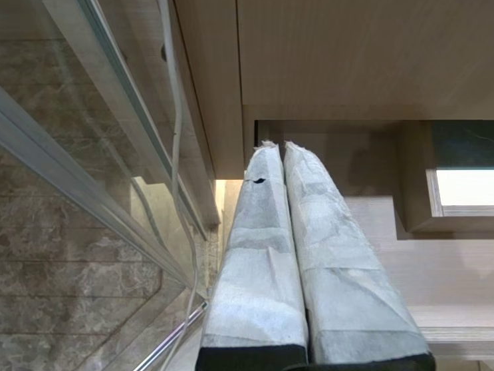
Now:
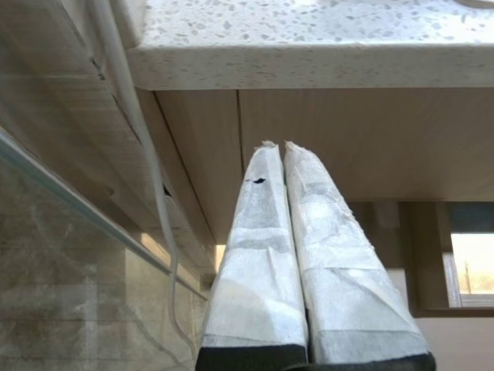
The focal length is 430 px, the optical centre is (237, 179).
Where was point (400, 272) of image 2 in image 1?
[388, 200]
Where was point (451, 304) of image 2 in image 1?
[433, 215]
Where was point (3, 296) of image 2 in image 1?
[11, 240]
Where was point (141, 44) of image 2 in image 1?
out of view
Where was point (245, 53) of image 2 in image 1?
out of view
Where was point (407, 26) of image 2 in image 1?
out of view
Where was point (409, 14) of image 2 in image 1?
out of view
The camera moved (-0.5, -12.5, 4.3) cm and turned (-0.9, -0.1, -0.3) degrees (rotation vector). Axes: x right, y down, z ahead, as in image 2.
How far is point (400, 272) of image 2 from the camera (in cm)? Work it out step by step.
In image 1: (388, 200)
Lens distortion: small
Without the rotation = (388, 200) rotated by (0.9, 0.1, 0.3) degrees = (389, 194)
Parallax in y = 194 - 272 = -78 px
Pixels from centre = 194 - 179 = 15 px
Depth = (focal length * move down - pixels from centre * move ahead) / parallax = (430 * (-12.5) - 15 * 4.3) / (-78) = (-5375 - 64.5) / (-78) = -5439.5 / (-78) = 69.7 cm
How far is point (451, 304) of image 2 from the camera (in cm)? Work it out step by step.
In image 1: (433, 215)
Lens distortion: small
Without the rotation = (433, 215) rotated by (0.9, 0.1, 0.3) degrees = (433, 209)
Parallax in y = 209 - 304 = -95 px
Pixels from centre = 209 - 179 = 30 px
Depth = (focal length * move down - pixels from centre * move ahead) / parallax = (430 * (-12.5) - 30 * 4.3) / (-95) = (-5375 - 129) / (-95) = -5504 / (-95) = 57.9 cm
